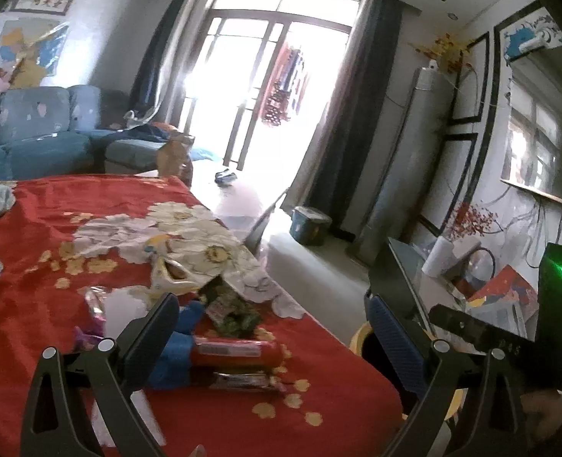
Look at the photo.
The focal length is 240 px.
- Point to a green packet.
- (234,317)
- Is it more than 20 centimeters from the camera to pixel (287,338)?
- Yes.
- How far away from the viewer does the red tube wrapper seen at (238,350) sit?
- Approximately 19.1 centimeters.
